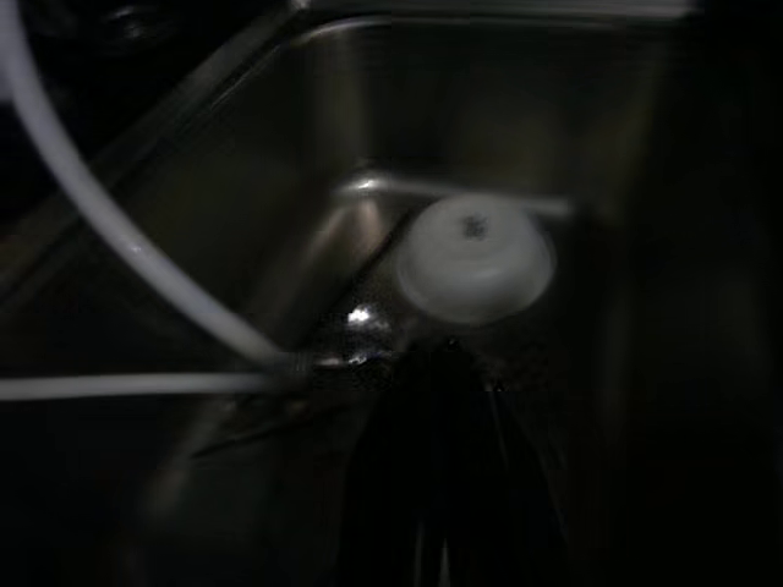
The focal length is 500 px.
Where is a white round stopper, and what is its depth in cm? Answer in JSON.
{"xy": [475, 259], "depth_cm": 44.6}
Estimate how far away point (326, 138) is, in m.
0.492
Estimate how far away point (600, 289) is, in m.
0.441
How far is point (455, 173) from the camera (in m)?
0.533
